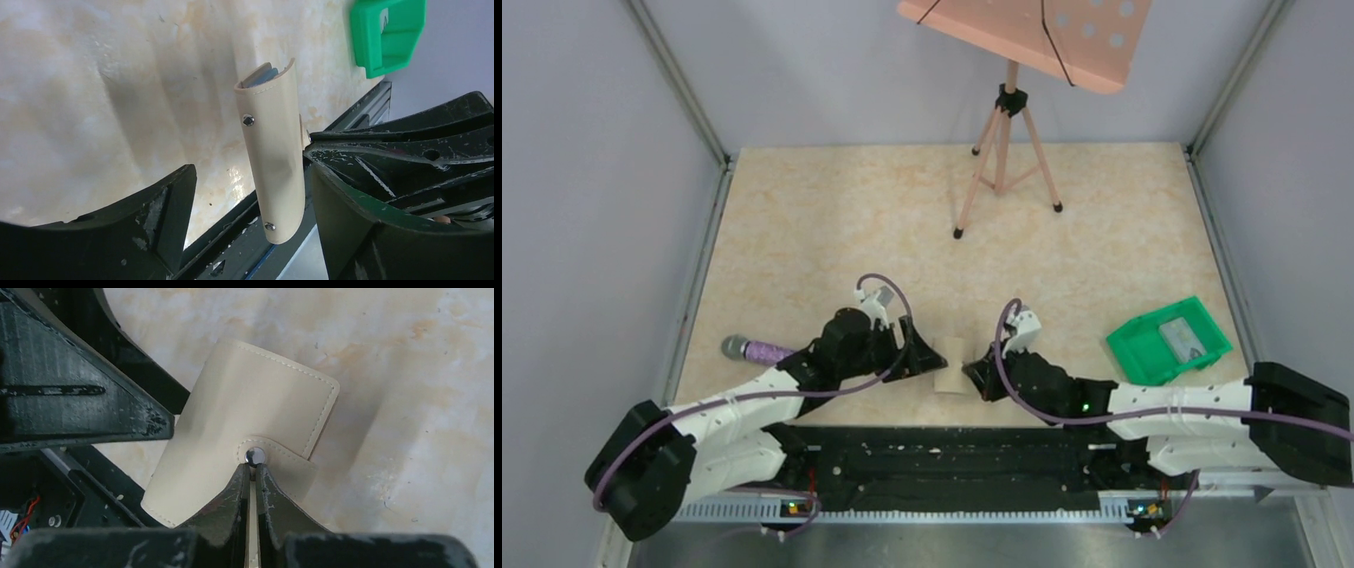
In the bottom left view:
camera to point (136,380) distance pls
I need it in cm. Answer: 21.3 centimeters or so.
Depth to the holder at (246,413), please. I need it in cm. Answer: Maybe 15.4 centimeters.
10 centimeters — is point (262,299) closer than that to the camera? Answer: No.
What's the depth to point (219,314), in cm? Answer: Roughly 29.1 centimeters from the viewpoint.
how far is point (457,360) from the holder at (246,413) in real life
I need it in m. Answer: Estimated: 0.137 meters.
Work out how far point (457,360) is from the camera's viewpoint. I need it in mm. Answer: It's about 180 millimeters away.
